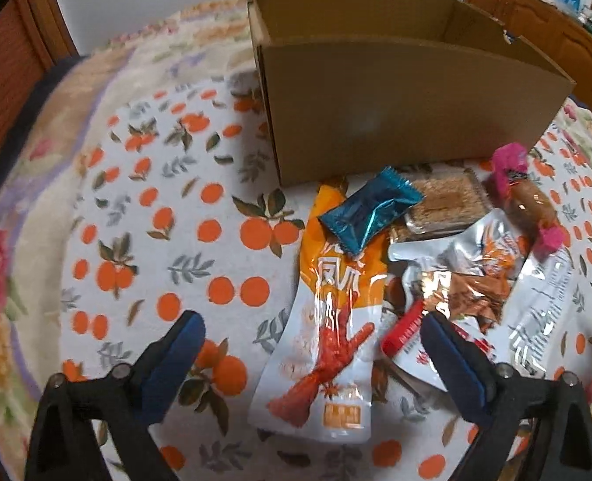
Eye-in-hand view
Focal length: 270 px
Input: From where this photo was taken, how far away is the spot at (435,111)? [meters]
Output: Estimated at 0.157 m.
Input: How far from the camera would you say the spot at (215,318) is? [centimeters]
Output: Approximately 17.4 cm.
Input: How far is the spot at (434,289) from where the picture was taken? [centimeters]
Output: The depth is 14.8 cm.
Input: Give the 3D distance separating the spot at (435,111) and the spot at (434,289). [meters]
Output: They're about 0.124 m apart.
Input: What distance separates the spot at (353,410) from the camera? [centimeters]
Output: About 13.3 cm from the camera.
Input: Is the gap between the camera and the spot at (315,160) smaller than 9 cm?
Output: No.
